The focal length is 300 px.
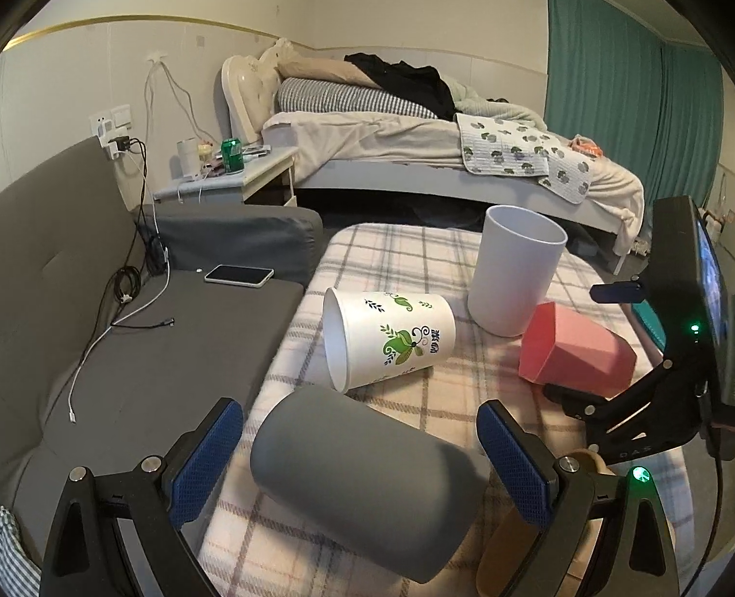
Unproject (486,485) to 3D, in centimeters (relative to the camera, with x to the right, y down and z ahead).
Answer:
(4.8, 7.3, 9.4)

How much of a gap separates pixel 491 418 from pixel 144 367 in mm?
581

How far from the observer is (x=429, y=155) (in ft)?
3.780

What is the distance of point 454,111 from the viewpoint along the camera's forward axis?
1.237 meters

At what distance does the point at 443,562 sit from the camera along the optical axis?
0.075m

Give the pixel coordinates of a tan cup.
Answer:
(506, 558)

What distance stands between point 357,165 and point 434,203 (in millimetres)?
487

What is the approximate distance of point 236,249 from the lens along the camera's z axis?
65.3 centimetres

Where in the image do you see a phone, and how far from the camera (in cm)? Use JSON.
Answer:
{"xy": [239, 275], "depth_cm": 64.9}

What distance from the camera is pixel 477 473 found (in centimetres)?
9.9

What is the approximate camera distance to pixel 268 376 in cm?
21.5

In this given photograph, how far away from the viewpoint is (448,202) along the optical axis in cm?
148.2

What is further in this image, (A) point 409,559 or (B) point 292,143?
(B) point 292,143

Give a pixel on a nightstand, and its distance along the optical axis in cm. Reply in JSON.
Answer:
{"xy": [225, 181], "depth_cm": 77.8}

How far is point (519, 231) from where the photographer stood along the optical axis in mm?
240

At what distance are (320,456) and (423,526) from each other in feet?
0.163

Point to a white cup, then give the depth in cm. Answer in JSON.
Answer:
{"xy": [515, 268], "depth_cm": 20.8}

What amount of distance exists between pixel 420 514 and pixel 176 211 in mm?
820

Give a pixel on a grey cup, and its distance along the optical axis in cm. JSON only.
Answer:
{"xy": [365, 486], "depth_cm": 9.8}

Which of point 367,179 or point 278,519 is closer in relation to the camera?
point 278,519

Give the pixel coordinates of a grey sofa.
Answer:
(79, 326)

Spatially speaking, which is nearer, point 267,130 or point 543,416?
point 543,416

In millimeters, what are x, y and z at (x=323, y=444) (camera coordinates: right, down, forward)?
(-18, 59, 111)
